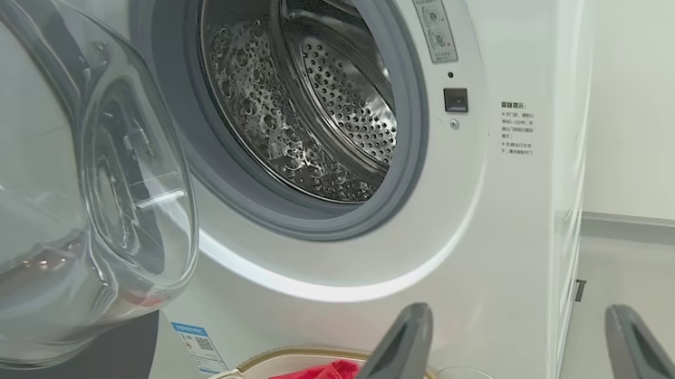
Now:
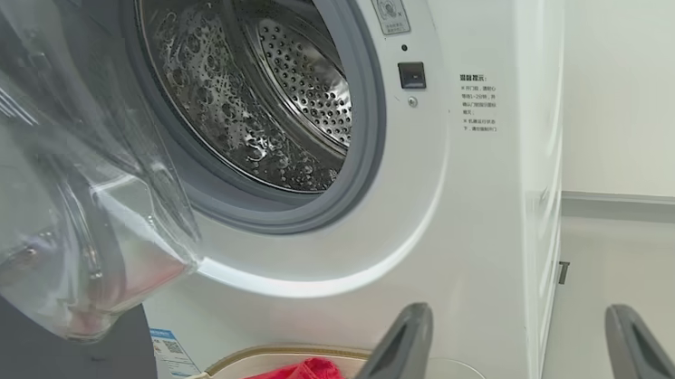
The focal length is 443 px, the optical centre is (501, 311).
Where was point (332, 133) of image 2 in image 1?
[364, 147]
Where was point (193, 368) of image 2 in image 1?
[221, 365]
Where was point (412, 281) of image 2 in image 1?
[441, 292]
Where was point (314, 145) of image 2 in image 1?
[347, 157]
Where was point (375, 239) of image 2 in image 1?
[408, 249]
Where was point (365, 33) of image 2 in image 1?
[415, 60]
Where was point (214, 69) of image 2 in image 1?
[258, 82]
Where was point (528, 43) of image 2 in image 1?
[566, 75]
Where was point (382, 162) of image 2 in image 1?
[421, 178]
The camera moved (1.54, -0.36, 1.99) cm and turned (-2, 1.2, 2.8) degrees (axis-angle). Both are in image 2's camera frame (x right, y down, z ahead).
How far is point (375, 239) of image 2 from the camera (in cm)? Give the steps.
Match in image 1: (408, 249)
Lens distortion: small
Corrected for the turn = (408, 249) rotated by (2, -1.2, -2.8) degrees = (394, 238)
Shift in x = 394 − 375 = 19 px
Pixels from centre = 394 − 501 = -107 px
Depth = (focal length × move right − pixels from centre × move ahead) ÷ shift = (443 × 1.54 − (-107) × 1.99) ÷ 19 = (682.22 − (-212.93)) ÷ 19 = 895.15 ÷ 19 = 47.1 cm
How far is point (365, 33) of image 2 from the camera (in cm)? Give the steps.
Match in image 1: (415, 60)
Lens distortion: small
Corrected for the turn = (415, 60) rotated by (2, -1.2, -2.8) degrees = (391, 43)
Shift in x = 391 − 365 = 26 px
Pixels from centre = 391 − 501 = -110 px
Depth = (focal length × move right − pixels from centre × move ahead) ÷ shift = (443 × 1.54 − (-110) × 1.99) ÷ 26 = (682.22 − (-218.9)) ÷ 26 = 901.12 ÷ 26 = 34.7 cm
